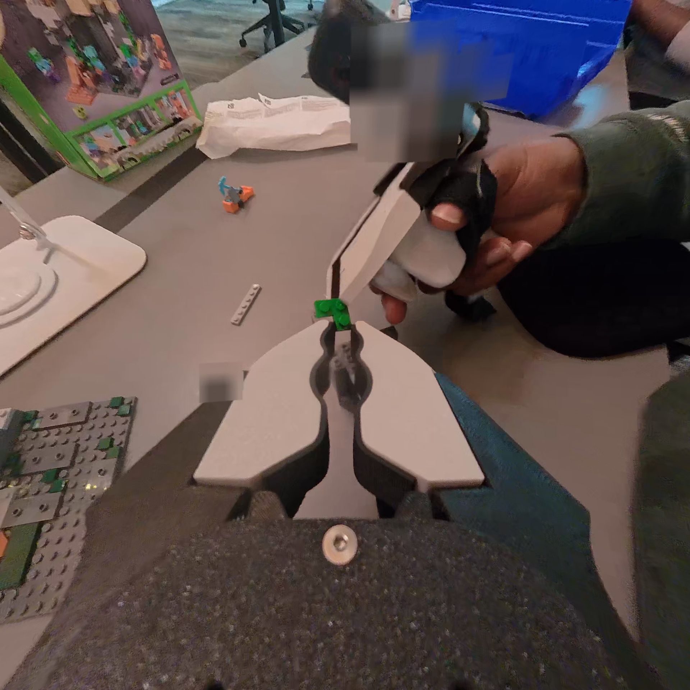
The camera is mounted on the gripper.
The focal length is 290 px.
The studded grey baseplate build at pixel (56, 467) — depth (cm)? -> 20.3 cm
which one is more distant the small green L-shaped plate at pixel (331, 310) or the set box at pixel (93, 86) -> The set box
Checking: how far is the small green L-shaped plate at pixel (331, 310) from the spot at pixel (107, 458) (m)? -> 0.201 m
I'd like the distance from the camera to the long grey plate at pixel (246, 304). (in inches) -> 11.0 in
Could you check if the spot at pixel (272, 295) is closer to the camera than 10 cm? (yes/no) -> No
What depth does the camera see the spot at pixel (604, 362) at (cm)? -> 23.7 cm
